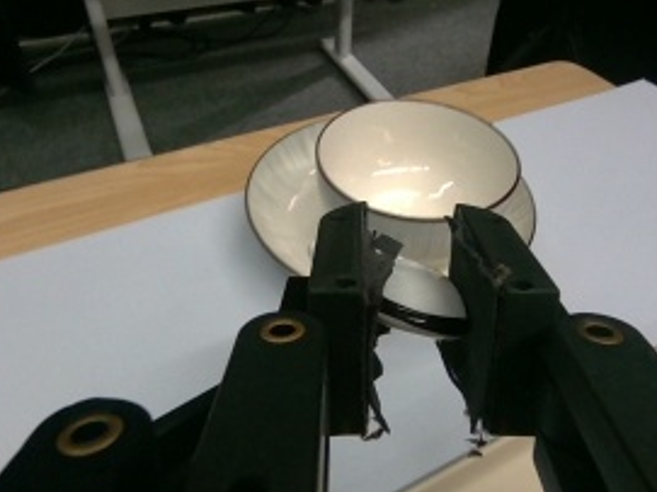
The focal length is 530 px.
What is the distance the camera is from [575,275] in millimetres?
326

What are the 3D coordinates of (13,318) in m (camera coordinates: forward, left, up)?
(0.300, 0.173, -0.040)

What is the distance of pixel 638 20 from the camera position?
1.047 meters

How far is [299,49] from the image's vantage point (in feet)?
6.428

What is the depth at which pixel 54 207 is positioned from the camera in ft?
1.298

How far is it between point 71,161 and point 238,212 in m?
1.294

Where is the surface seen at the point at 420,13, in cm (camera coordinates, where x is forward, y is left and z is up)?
(223.6, -40.1, 101.1)

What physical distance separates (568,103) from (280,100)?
4.336ft

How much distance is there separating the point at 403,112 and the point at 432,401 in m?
0.176

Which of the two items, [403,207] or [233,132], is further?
[233,132]

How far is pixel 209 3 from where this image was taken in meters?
1.612

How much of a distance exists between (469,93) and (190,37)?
175.2 centimetres

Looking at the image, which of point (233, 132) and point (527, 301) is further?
point (233, 132)

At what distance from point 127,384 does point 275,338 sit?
228 millimetres

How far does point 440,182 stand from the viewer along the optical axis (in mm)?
336

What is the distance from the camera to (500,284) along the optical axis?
77 mm

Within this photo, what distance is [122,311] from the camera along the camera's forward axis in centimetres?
30.4

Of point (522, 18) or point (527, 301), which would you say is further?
point (522, 18)

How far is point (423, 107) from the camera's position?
0.330 m

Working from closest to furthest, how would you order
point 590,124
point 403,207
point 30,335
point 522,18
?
point 30,335 → point 403,207 → point 590,124 → point 522,18

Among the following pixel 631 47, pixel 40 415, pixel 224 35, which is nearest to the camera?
pixel 40 415

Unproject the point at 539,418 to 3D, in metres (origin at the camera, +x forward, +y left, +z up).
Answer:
(0.078, -0.032, -0.026)

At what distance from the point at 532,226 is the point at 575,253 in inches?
2.15
